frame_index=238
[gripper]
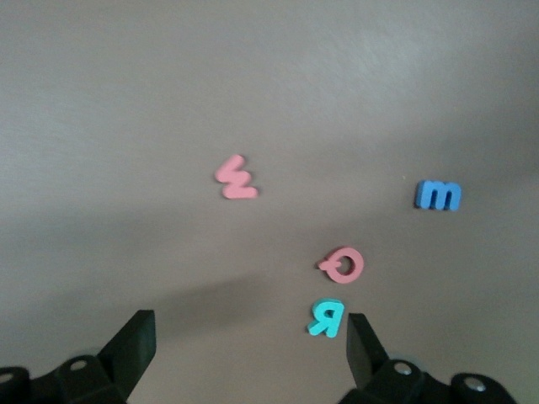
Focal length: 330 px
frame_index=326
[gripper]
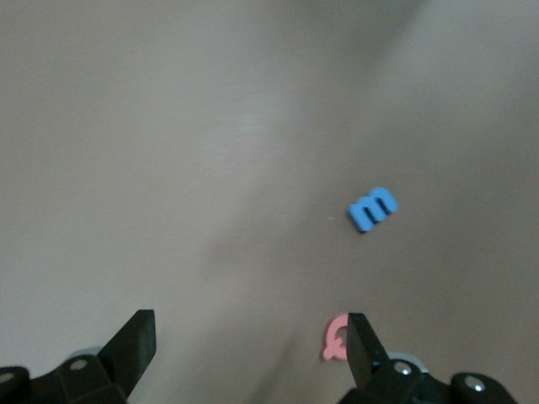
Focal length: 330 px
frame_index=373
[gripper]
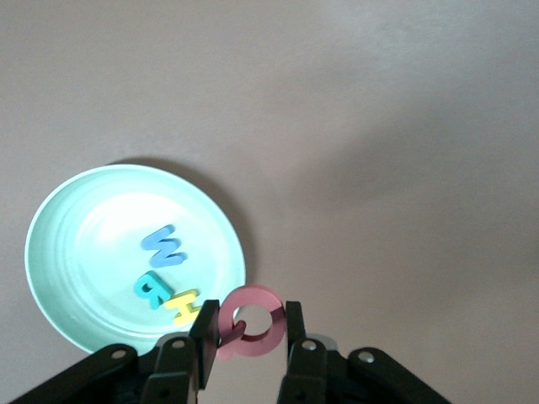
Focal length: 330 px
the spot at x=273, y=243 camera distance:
12.6 inches.
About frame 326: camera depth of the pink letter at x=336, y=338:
9.7 inches.
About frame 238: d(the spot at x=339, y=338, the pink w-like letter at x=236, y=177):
7.0 inches.
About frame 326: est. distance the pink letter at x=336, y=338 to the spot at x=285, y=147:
6.0 inches.
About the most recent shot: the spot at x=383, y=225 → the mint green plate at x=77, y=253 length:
11.7 inches.
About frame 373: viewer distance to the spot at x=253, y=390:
14.2 inches.
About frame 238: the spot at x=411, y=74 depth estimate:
10.4 inches.
